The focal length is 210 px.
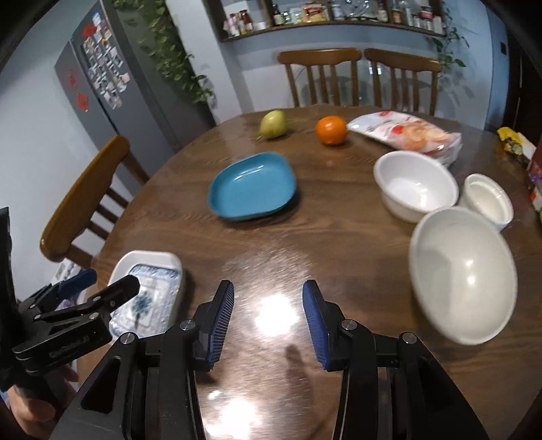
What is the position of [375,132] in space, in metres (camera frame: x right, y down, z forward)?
(0.200, -0.188, 0.324)

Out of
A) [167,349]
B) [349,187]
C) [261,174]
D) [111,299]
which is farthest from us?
[261,174]

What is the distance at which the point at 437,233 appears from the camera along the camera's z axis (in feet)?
0.55

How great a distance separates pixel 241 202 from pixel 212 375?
0.24 metres

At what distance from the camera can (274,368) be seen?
0.562 feet

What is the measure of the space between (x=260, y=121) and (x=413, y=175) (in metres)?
0.41

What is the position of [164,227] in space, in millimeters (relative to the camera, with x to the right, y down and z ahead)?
(-183, -8, 333)

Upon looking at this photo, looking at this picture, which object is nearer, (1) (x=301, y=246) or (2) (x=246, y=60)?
(1) (x=301, y=246)

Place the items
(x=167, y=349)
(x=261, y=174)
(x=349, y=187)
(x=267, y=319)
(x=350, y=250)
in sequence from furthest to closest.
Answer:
(x=261, y=174), (x=349, y=187), (x=350, y=250), (x=267, y=319), (x=167, y=349)

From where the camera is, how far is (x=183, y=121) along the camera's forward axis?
1.08 meters

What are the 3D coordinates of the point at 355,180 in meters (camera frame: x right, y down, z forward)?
(0.130, -0.078, 0.292)

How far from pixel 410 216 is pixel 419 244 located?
62 millimetres

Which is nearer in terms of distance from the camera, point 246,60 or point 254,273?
point 254,273

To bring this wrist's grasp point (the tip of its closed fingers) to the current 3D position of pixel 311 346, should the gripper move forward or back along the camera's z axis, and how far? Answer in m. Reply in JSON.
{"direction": "forward", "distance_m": 0.047}

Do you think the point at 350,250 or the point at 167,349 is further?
the point at 350,250

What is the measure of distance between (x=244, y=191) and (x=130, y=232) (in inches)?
9.95

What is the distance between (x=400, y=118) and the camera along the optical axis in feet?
1.10

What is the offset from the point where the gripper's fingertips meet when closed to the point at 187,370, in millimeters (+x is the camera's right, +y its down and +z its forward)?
(-28, 9, -75)

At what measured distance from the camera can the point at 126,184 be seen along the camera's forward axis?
4.809 ft

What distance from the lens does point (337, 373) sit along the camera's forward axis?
154 millimetres

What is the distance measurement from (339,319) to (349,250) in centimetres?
15.6

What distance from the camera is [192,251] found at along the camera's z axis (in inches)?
11.22

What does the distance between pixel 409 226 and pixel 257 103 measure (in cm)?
141.8

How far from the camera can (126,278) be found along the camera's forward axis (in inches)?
5.54

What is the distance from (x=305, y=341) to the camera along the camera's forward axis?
0.595ft

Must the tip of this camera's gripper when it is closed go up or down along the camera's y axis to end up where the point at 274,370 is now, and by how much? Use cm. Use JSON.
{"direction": "down", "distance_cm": 9.6}

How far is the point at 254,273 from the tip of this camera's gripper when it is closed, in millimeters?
113
